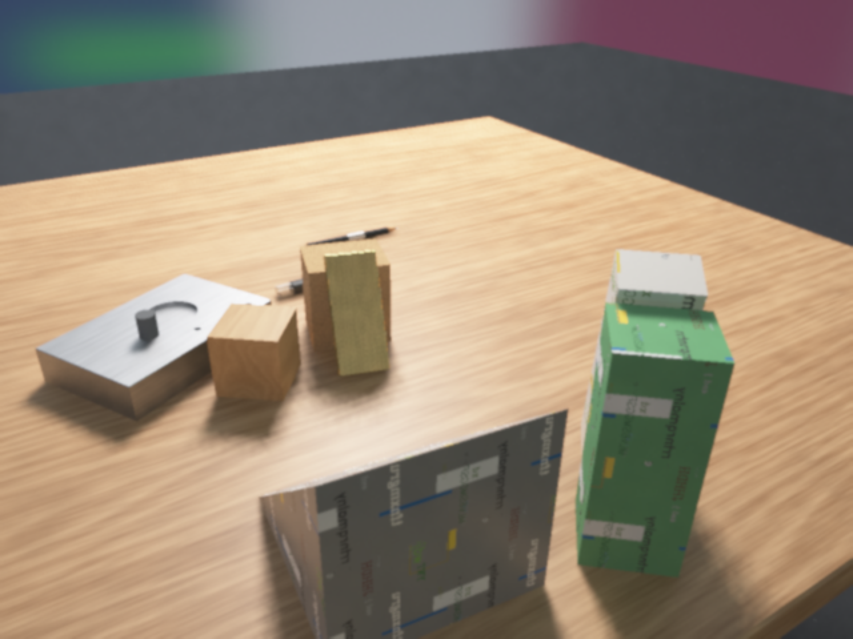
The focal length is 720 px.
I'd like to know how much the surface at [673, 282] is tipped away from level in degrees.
around 15 deg
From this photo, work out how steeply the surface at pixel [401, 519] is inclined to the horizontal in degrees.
around 90 deg
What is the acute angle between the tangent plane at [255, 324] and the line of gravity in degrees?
around 90 deg
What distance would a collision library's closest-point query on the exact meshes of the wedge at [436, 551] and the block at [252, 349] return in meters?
around 0.09 m
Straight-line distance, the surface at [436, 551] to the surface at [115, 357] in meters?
around 0.32 m
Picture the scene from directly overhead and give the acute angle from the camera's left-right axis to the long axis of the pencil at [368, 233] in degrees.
around 31 deg
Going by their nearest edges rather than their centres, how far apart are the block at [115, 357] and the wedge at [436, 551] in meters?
around 0.13 m
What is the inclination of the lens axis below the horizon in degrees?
around 29 deg
